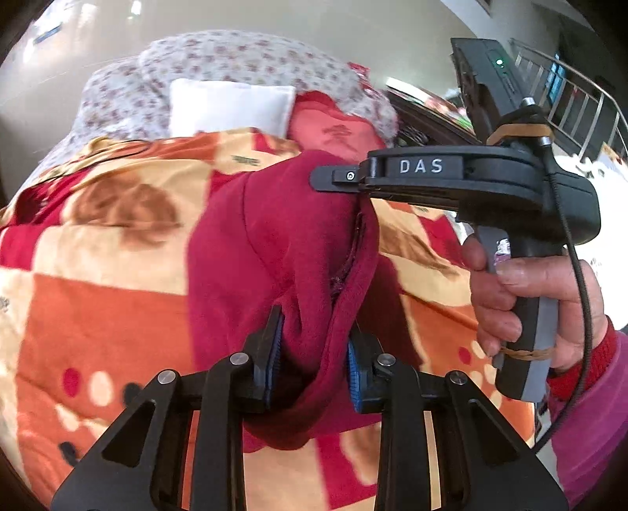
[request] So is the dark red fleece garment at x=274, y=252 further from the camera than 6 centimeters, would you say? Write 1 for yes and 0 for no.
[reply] 1
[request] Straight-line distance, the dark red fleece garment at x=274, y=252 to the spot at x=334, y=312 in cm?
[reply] 5.4
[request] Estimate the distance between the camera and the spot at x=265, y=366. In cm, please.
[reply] 7.6
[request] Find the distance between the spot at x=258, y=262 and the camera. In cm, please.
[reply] 14.1
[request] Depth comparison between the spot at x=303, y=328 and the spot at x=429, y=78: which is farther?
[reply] spot at x=429, y=78
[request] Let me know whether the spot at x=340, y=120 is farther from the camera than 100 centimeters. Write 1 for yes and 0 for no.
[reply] 0
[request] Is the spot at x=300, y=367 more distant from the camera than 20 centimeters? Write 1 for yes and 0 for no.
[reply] 0
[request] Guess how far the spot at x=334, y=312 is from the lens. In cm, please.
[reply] 10.4
